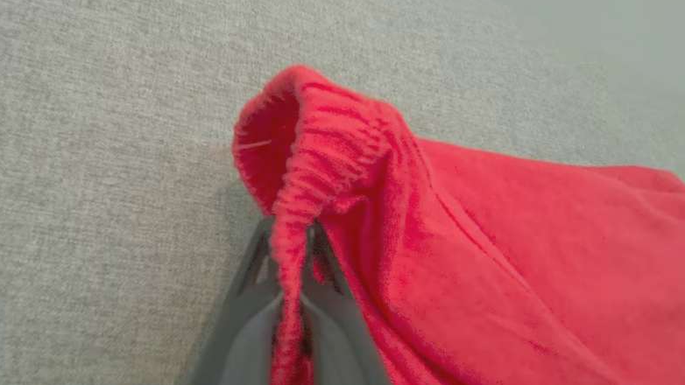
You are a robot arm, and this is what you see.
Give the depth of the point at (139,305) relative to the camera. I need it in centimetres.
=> about 12 centimetres
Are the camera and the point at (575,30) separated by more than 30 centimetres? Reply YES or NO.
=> YES
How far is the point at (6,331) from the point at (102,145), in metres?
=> about 0.06 metres
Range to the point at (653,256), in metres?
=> about 0.24 metres
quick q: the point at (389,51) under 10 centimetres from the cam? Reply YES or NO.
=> NO
